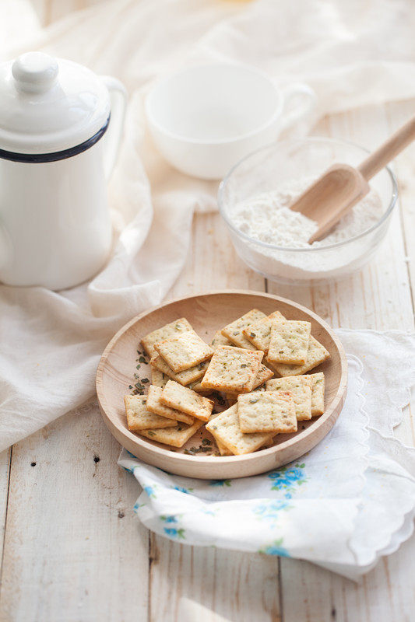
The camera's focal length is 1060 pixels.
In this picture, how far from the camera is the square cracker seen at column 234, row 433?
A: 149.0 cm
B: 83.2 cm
B
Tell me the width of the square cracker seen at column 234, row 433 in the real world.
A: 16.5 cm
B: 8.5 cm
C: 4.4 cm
C
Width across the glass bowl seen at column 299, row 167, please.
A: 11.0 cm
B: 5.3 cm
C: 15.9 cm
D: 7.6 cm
C
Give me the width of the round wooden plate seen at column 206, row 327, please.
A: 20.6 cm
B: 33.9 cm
A
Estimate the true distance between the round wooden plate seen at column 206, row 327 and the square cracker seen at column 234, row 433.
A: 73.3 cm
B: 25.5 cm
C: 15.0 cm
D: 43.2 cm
C
